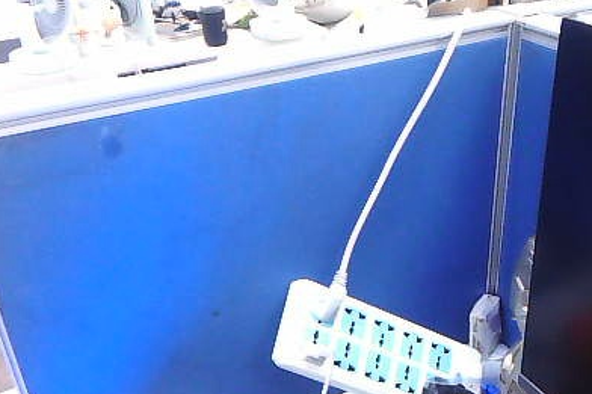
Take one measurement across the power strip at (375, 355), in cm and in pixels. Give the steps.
True size ≈ 10.1 cm
Endpoints: (361, 392), (392, 314)
Size in pixels = √((392 - 361)² + (392 - 314)²) = 84 px
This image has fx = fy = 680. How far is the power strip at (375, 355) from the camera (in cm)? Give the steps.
Distance from the camera = focal length × true size / size in pixels = 680 × 10.1 / 84 = 81.8 cm
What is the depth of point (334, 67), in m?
0.673
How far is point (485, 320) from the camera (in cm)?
92.1
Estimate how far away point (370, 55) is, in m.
0.688
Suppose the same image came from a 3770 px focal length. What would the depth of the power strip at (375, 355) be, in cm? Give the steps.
Distance from the camera = focal length × true size / size in pixels = 3770 × 10.1 / 84 = 453.3 cm
